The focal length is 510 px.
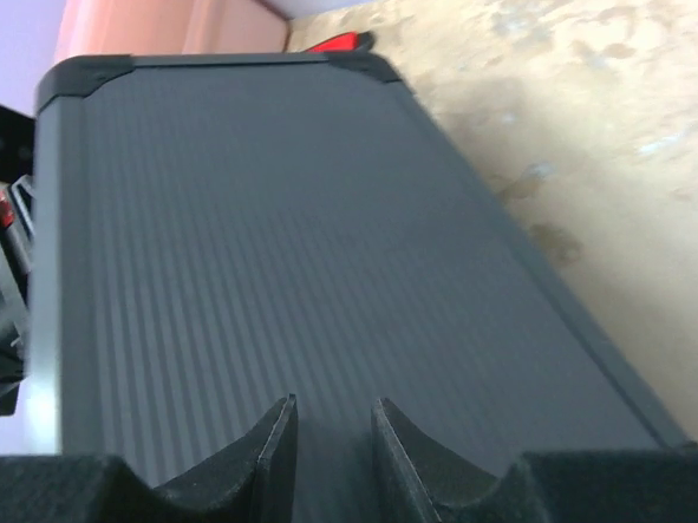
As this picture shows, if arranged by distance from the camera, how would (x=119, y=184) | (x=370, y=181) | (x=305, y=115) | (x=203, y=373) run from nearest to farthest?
(x=203, y=373) < (x=119, y=184) < (x=370, y=181) < (x=305, y=115)

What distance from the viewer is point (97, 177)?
0.194 metres

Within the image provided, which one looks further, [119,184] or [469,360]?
[119,184]

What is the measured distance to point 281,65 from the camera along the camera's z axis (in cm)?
27.2

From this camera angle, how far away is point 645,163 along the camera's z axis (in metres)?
0.275

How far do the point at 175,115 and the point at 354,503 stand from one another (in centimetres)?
18.0

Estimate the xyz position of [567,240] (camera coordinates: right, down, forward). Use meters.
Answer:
(0.128, -0.012, 0.302)

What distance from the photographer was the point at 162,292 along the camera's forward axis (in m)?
0.164

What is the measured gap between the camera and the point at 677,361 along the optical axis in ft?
0.807

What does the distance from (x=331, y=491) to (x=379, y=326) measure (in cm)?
5.6

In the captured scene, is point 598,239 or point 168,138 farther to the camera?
point 598,239

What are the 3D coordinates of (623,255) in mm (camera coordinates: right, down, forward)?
(147, -3, 276)

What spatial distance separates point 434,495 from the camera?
0.067 metres

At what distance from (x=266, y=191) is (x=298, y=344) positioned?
2.86 inches

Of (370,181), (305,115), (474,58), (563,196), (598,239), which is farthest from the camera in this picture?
(474,58)

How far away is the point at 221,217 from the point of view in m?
0.191

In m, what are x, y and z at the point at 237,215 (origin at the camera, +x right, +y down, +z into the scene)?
(-0.042, -0.017, 0.193)

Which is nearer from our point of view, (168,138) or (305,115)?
(168,138)

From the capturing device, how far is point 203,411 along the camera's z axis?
13.6 cm

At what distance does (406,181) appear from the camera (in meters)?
0.218

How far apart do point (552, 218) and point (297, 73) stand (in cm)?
17.2

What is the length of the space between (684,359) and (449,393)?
6.24 inches

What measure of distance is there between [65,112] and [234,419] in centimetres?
16.0
